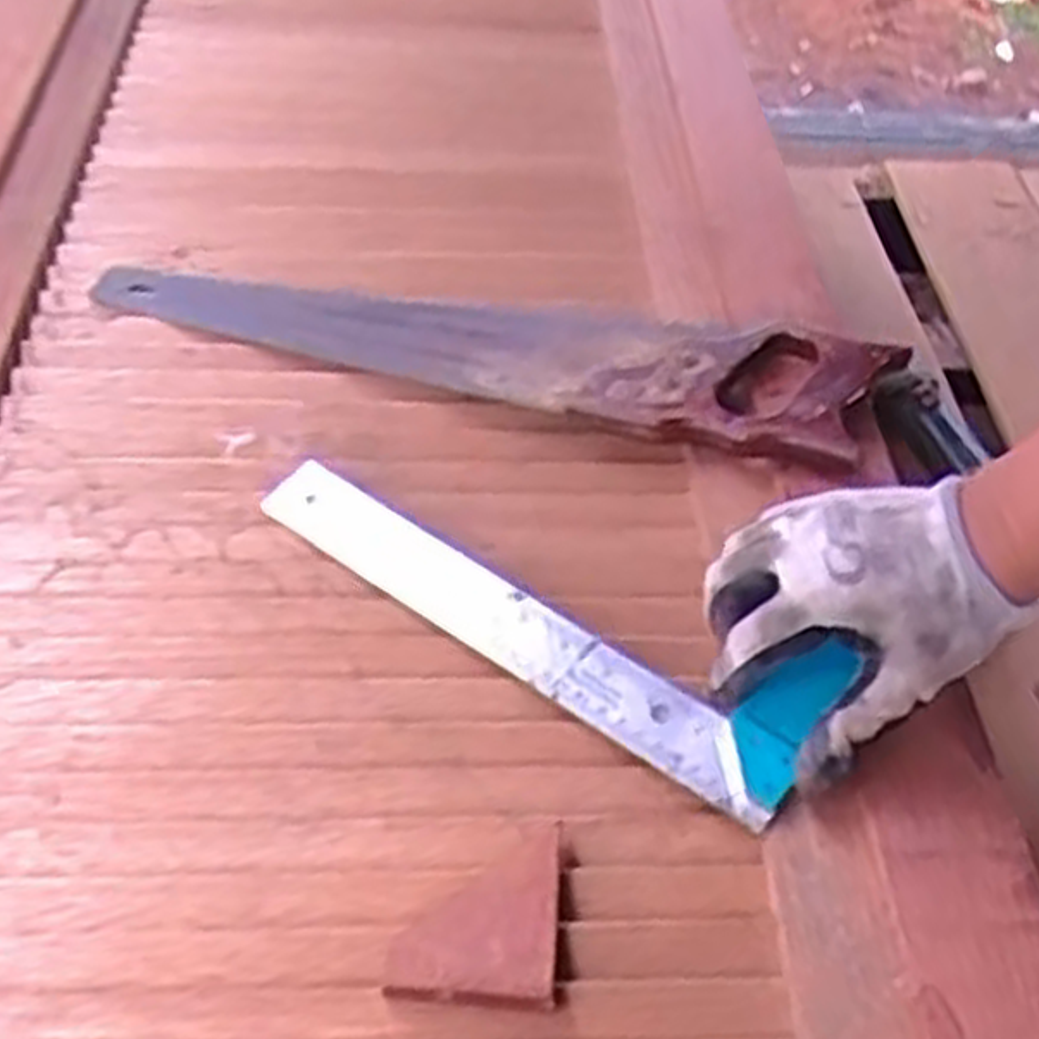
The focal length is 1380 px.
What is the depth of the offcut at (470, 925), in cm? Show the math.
Edge pixels: (545, 824), (545, 1009)
Physical span ≈ 7.4 cm
Span in the image = 1009 - 824 = 185 px
Depth = focal length · physical span / span in the image = 1380 · 7.4 / 185 = 55.2 cm
